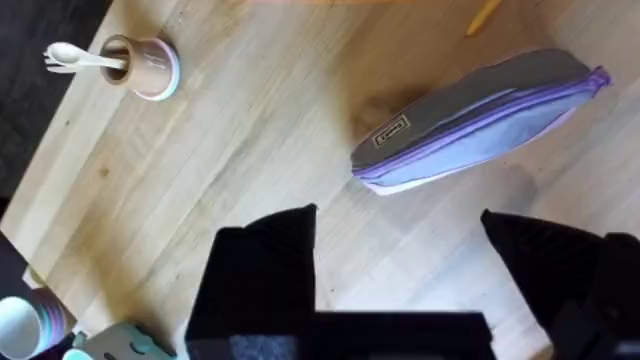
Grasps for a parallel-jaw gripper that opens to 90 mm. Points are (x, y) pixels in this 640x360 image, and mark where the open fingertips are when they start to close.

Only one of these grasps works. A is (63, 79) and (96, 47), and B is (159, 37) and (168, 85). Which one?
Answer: A

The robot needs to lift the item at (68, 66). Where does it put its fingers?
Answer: [[84, 34], [98, 87]]

